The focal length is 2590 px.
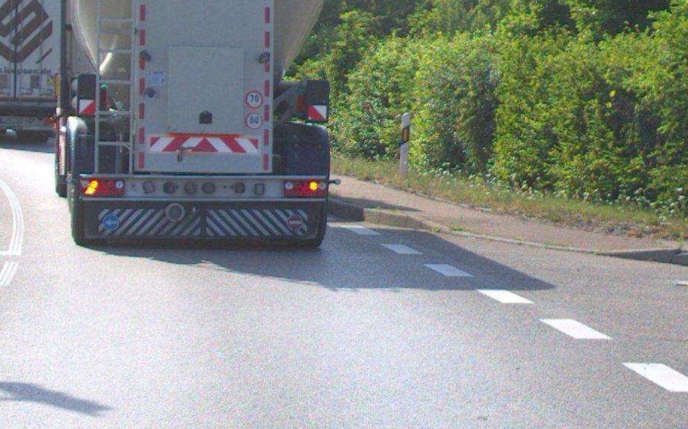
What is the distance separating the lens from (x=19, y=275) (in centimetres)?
2118

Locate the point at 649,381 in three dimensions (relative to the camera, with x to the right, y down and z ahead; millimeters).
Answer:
(1703, 926, 14408)

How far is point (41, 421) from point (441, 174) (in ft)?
84.1

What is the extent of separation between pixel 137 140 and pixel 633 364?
10482 millimetres

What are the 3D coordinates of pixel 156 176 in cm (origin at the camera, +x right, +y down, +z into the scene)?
(-179, -37, 2483)

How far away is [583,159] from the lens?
3289cm

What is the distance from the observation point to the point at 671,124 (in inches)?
1238

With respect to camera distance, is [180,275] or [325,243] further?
[325,243]

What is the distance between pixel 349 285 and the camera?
21.2 meters

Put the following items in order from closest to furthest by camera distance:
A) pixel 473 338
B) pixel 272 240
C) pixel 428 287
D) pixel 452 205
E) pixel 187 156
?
pixel 473 338 → pixel 428 287 → pixel 187 156 → pixel 272 240 → pixel 452 205

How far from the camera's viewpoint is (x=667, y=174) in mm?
30596

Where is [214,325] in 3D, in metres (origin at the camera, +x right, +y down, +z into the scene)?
(-0.86, 0.73, 17.27)

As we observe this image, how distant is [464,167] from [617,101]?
8329mm

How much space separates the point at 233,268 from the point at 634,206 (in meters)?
9.18

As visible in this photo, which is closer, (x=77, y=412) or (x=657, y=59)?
(x=77, y=412)

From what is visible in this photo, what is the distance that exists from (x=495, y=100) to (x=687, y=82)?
7.93m

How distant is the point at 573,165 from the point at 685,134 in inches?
83.1

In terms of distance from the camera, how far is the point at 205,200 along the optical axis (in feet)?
81.4

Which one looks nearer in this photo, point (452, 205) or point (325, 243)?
point (325, 243)

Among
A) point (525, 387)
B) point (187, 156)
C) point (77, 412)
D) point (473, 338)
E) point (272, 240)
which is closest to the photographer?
point (77, 412)

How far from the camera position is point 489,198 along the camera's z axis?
108 feet

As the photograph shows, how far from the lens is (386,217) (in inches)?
1220

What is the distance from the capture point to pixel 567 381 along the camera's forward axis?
46.8ft
